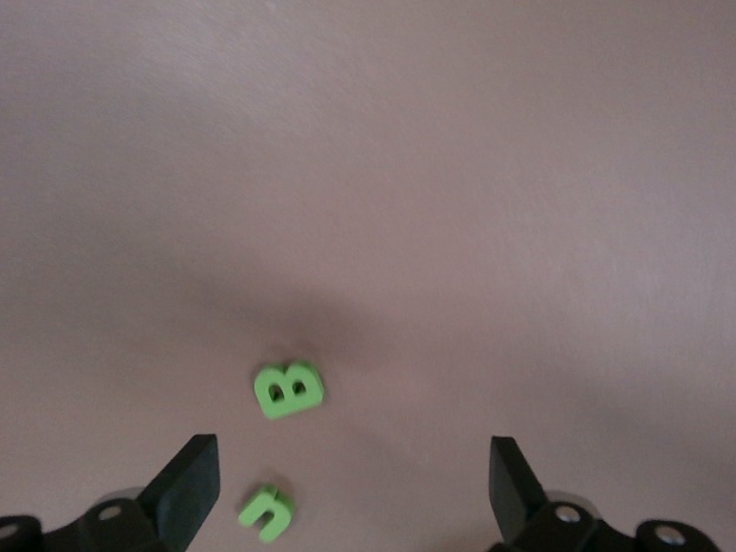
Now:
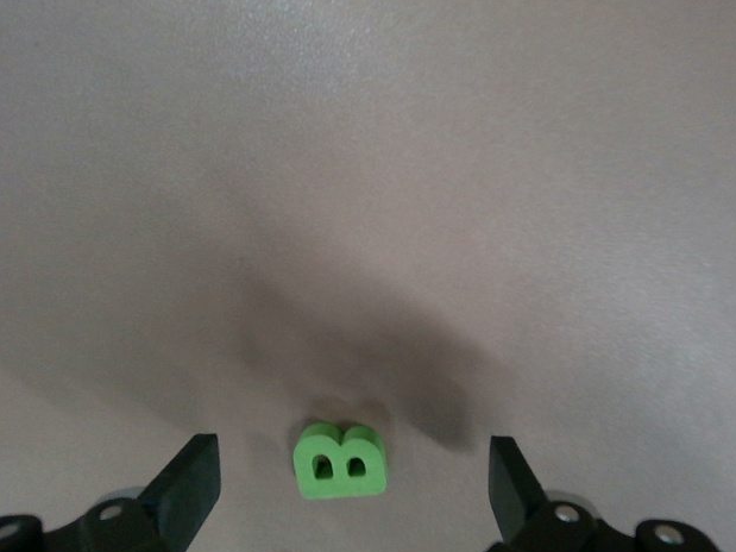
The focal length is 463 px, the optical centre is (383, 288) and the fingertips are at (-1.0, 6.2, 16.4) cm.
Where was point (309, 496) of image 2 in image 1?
[271, 416]
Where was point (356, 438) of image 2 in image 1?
[296, 367]
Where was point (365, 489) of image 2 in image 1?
[308, 402]
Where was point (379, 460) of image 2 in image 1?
[314, 380]
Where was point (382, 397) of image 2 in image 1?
[311, 340]
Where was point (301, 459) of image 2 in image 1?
[260, 390]
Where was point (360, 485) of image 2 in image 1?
[303, 400]
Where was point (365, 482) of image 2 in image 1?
[307, 397]
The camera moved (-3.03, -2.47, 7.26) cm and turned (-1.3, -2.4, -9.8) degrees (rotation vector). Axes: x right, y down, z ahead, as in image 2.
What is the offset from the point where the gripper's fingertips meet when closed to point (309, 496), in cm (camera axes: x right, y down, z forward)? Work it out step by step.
Same point in image 1: (271, 416)
Lens distortion: small
With the camera's turn undone = (271, 416) rotated by (1.3, 2.4, 9.8) degrees = (273, 385)
Shift in y = 385 - 496 = -111 px
Pixels from centre = 385 - 288 = 97 px
Depth = (focal length * move down - pixels from centre * move ahead) / shift = (463 * (-2.47) - 97 * 7.26) / (-111) = (-1143.61 - 704.22) / (-111) = -1847.83 / (-111) = 16.6 cm
Right of the camera = (x - centre x) * depth / focal length = (309 - 383) * 16.6 / 463 = -2.7 cm
Down from the camera = (y - centre y) * depth / focal length = (496 - 288) * 16.6 / 463 = 7.5 cm
Offset = (right, down, depth) - fingertips = (-2.7, 7.5, 16.6) - (-1.0, 6.2, 16.4) = (-1.7, 1.3, 0.2) cm
Between the fingers? maybe
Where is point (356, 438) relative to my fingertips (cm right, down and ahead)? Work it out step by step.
Same point in image 1: (296, 367)
Lens distortion: small
With the camera's turn undone = (296, 367) rotated by (1.3, 2.4, 9.8) degrees = (305, 342)
Shift in y = 342 - 438 = -96 px
Pixels from centre = 342 - 288 = 54 px
Depth = (focal length * move down - pixels from centre * move ahead) / shift = (463 * (-2.47) - 54 * 7.26) / (-96) = (-1143.61 - 392.04) / (-96) = -1535.65 / (-96) = 16.0 cm
Right of the camera = (x - centre x) * depth / focal length = (356 - 383) * 16.0 / 463 = -0.9 cm
Down from the camera = (y - centre y) * depth / focal length = (438 - 288) * 16.0 / 463 = 5.2 cm
Offset = (right, down, depth) - fingertips = (-0.9, 5.2, 16.0) - (-1.0, 6.2, 16.4) = (0.1, -1.0, -0.4) cm
Between the fingers? maybe
